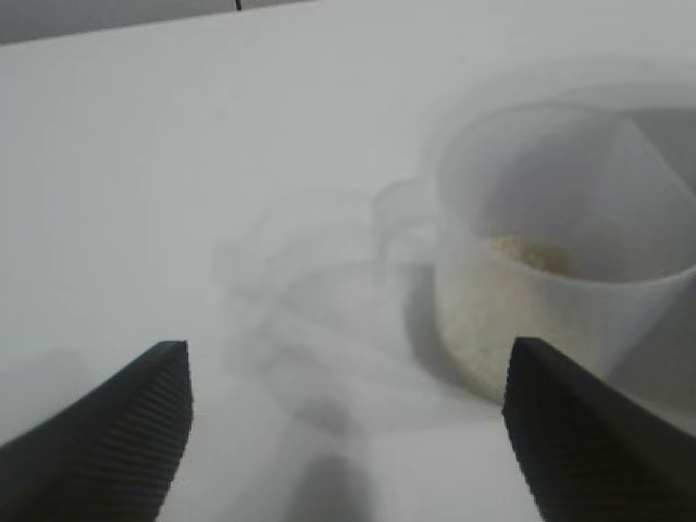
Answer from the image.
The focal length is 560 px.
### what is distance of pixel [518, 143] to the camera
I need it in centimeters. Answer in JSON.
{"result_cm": 28}

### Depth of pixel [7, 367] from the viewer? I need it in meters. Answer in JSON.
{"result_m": 0.21}

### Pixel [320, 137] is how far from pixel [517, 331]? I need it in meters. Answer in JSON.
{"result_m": 0.15}

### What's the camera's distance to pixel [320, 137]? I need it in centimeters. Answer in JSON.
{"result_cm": 29}

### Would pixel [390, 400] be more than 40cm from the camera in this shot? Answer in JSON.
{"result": false}

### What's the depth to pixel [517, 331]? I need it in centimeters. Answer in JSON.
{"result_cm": 19}

